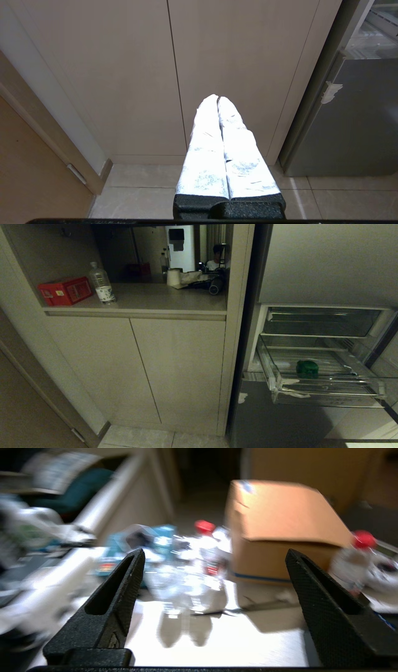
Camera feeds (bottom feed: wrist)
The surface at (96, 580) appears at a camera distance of 22.6 in.
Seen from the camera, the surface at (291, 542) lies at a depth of 17.4 in.
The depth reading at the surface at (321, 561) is 17.9 in.
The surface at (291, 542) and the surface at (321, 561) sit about 3.5 in from each other.
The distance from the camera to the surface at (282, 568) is 19.8 in.
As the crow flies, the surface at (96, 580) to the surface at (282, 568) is 20.2 in.
